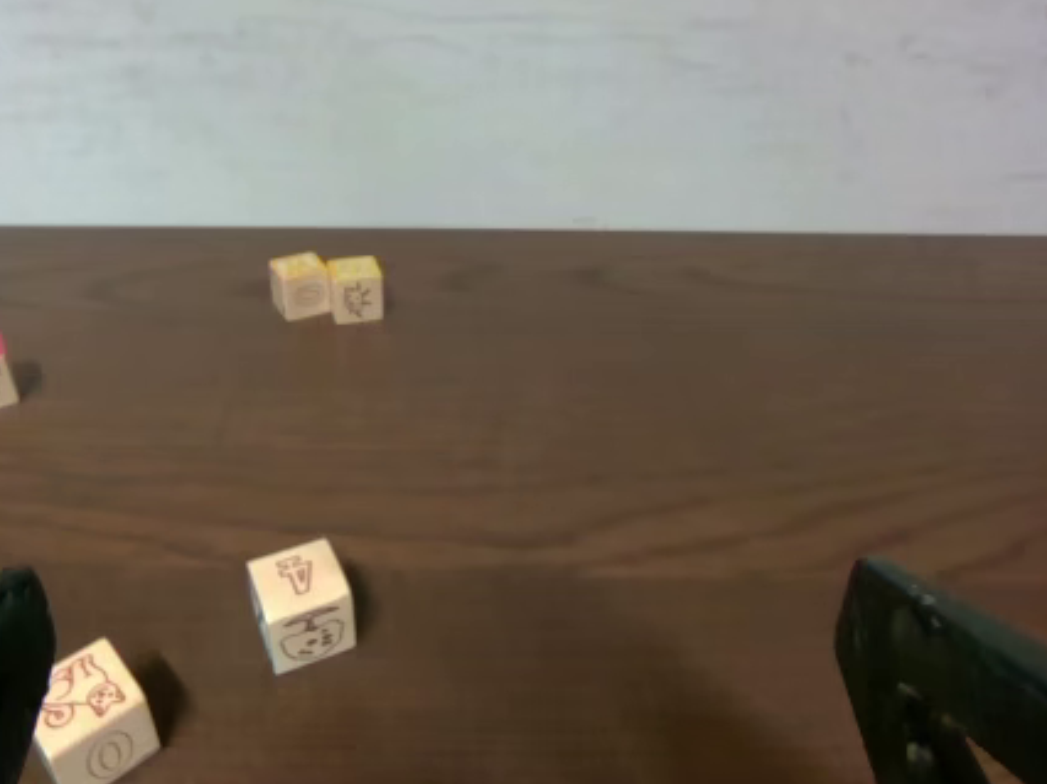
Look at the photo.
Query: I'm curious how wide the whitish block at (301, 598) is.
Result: 32mm
